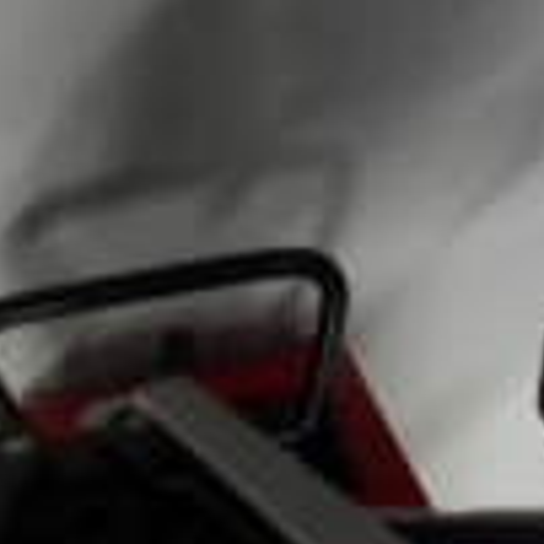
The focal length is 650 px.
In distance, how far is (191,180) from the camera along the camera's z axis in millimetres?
196

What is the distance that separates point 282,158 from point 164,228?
43 millimetres

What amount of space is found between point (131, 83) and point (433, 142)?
96mm

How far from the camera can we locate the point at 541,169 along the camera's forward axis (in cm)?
22.5

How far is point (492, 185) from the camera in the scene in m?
0.224

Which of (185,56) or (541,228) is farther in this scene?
(541,228)

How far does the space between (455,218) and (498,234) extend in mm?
20

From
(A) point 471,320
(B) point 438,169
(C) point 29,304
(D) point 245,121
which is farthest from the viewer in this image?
(A) point 471,320

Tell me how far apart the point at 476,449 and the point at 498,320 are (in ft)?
0.245

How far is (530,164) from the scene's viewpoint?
22.3 cm

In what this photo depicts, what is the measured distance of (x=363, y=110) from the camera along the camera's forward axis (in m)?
0.197

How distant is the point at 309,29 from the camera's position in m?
0.180

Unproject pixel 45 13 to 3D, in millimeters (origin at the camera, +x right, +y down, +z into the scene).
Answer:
(-58, -66, 161)

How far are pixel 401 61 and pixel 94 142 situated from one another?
0.092 metres

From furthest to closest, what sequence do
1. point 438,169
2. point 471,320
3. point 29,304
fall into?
point 471,320 > point 438,169 > point 29,304

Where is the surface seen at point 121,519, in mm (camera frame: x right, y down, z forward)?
(-25, 40, 106)

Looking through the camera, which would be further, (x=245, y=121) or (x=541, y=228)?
(x=541, y=228)

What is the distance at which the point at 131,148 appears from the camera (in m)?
0.186

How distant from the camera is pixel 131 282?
17.7 centimetres

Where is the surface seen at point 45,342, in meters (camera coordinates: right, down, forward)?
(-0.076, 0.024, 0.216)

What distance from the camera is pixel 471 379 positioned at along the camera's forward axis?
10.83 inches

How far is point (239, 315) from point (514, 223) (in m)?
0.102

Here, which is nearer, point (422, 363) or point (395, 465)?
point (395, 465)
